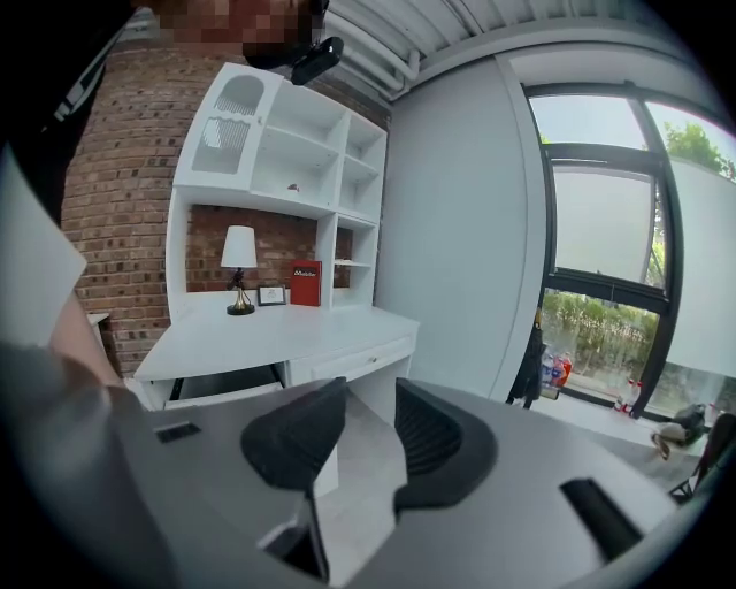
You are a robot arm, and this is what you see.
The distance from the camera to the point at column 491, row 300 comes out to 83.7cm.
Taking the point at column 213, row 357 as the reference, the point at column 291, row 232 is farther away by 65.4cm.
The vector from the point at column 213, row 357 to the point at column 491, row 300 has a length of 117.3cm.
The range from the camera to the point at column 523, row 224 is 68.9cm.
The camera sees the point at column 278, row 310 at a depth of 82.6cm.
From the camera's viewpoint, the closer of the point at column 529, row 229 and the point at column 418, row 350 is the point at column 529, row 229.
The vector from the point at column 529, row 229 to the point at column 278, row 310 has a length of 134.7cm.
